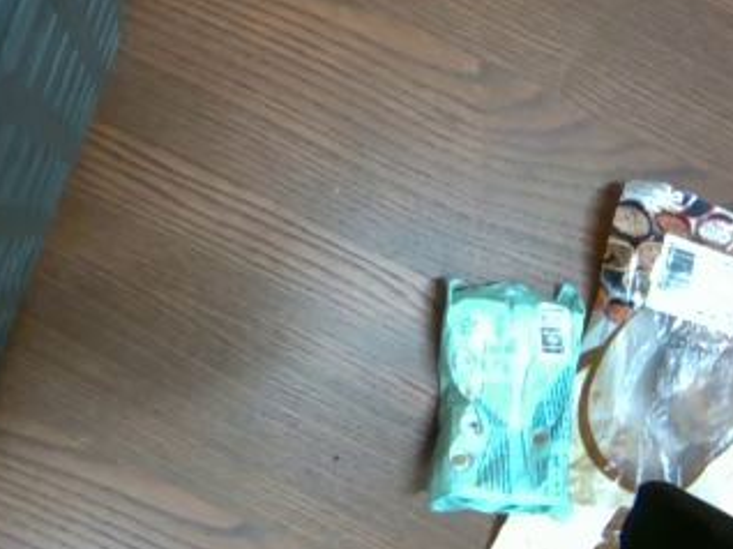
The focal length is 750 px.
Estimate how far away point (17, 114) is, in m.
0.24
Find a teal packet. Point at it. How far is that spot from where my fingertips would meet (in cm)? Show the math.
Where the fingertips would meet: at (260, 512), depth ~ 9.5 cm
Teal packet: at (512, 333), depth ~ 38.9 cm
Ahead = object depth - fingertip depth = 38.9 - 9.5 = 29.4 cm
Right of the fingertips ~ 12.8 cm
Down from the fingertips ~ 1.1 cm
Distance = sqrt(ahead**2 + right**2 + down**2) = sqrt(29.4**2 + 12.8**2 + 1.1**2) = 32.1 cm
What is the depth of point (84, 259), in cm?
40.5
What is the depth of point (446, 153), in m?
0.41
